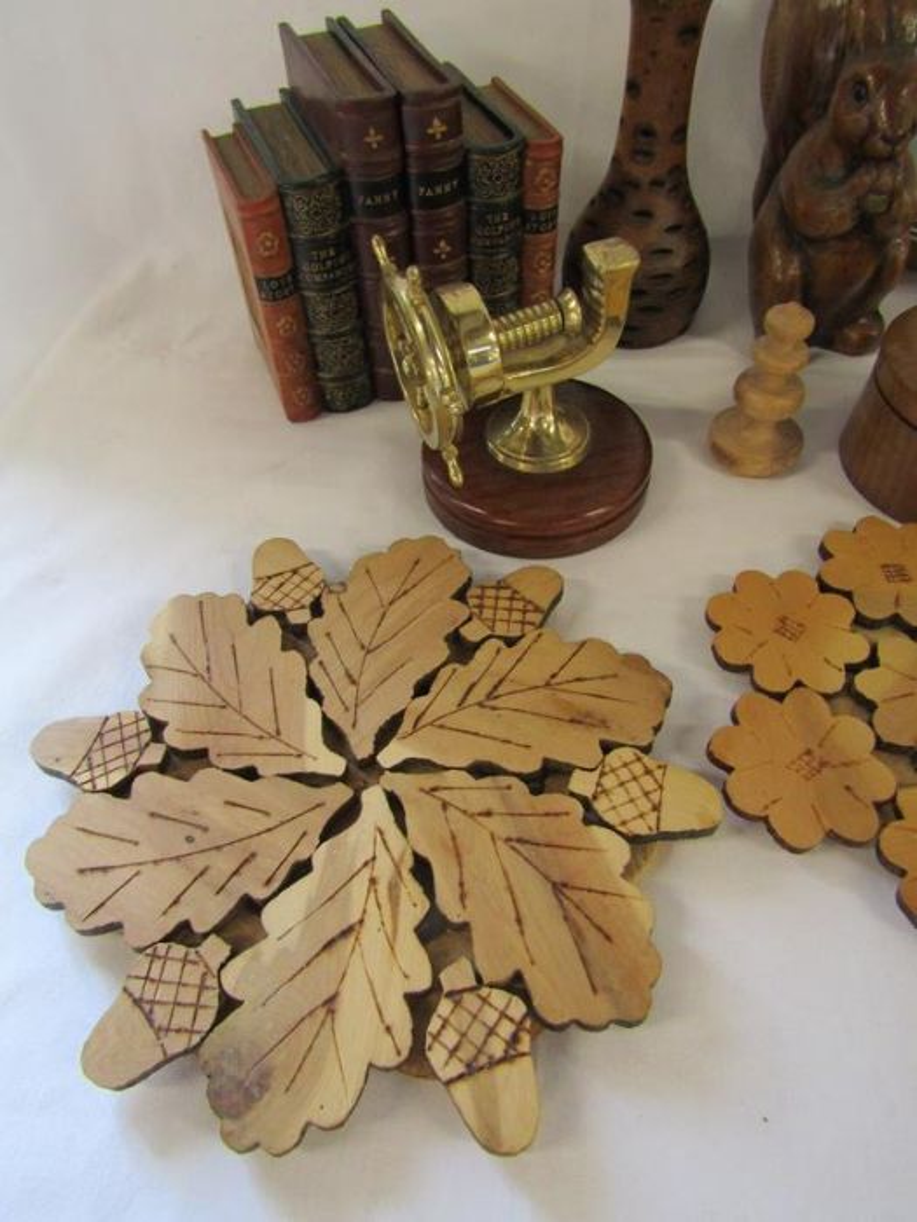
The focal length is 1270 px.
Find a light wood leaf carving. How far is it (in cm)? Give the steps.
Pixel: (320, 990)
Edge pixels: (250, 1147), (393, 819)
Size in the image = √((393 - 250)² + (1147 - 819)²) = 358 px
Physical size ≈ 12.3 cm
Distance = focal length × physical size / size in the image = 1270 × 12.3 / 358 = 43.6 cm
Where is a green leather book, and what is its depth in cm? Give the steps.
Pixel: (317, 243)
Edge pixels: (282, 89), (355, 407)
Size in the image = √((355 - 282)² + (407 - 89)²) = 326 px
Physical size ≈ 15.2 cm
Distance = focal length × physical size / size in the image = 1270 × 15.2 / 326 = 59.2 cm
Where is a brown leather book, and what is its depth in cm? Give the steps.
Pixel: (360, 157)
Edge pixels: (329, 25), (399, 398)
Size in the image = √((399 - 329)² + (398 - 25)²) = 380 px
Physical size ≈ 16.9 cm
Distance = focal length × physical size / size in the image = 1270 × 16.9 / 380 = 56.5 cm
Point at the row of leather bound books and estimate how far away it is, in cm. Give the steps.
Pixel: (371, 185)
Edge pixels: (266, 360), (465, 77)
Size in the image = √((465 - 266)² + (360 - 77)²) = 346 px
Physical size ≈ 16.0 cm
Distance = focal length × physical size / size in the image = 1270 × 16.0 / 346 = 58.7 cm
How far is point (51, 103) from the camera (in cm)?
65.4
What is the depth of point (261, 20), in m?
0.640
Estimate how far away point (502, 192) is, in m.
0.589
